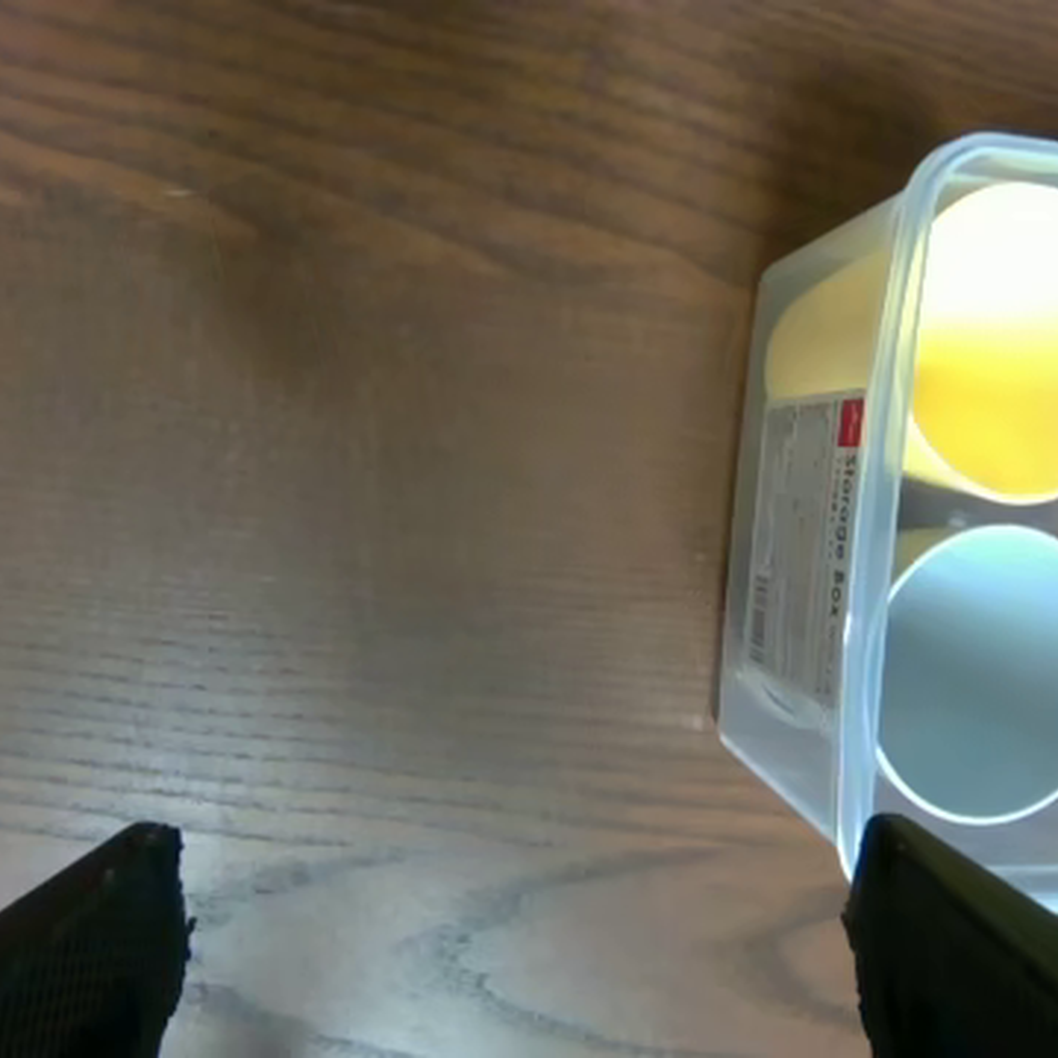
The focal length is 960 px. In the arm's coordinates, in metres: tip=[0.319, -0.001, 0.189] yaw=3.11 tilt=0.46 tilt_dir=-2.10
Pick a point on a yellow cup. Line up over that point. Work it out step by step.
Yellow cup: pixel (1024, 336)
Spot straight below the gripper: (350, 619)
Gap right in the image ≈ 0.169 m
Gap up in the image ≈ 0.082 m
Image right, in the arm's axes = (cos(yaw), sin(yaw)) = (cos(3.11), sin(3.11)) = (-1.000, 0.032)
Image up, in the arm's axes = (-sin(yaw), cos(yaw)) = (-0.032, -1.000)
Move = gap right * image right + gap up * image up = 0.169 * (-1.000, 0.032) + 0.082 * (-0.032, -1.000) = (-0.172, -0.077) m
Goal = tip + move = (0.319, -0.001) + (-0.172, -0.077) = (0.147, -0.078) m
Length of the move = sqrt((-0.172)^2 + (-0.077)^2) = 0.188 m
Lined up already (within 0.02 m)? 0.188 >= 0.02, so no
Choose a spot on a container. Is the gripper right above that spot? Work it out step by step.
Container: pixel (815, 589)
Spot straight below the gripper: (350, 619)
Gap right in the image ≈ 0.103 m
Gap up in the image ≈ 0.017 m
Image right, in the arm's axes = (cos(yaw), sin(yaw)) = (cos(3.11), sin(3.11)) = (-1.000, 0.032)
Image up, in the arm's axes = (-sin(yaw), cos(yaw)) = (-0.032, -1.000)
Move = gap right * image right + gap up * image up = 0.103 * (-1.000, 0.032) + 0.017 * (-0.032, -1.000) = (-0.104, -0.014) m
Goal = tip + move = (0.319, -0.001) + (-0.104, -0.014) = (0.215, -0.015) m
Length of the move = sqrt((-0.104)^2 + (-0.014)^2) = 0.105 m
Lined up (within 0.02 m)? 0.105 >= 0.02, so no
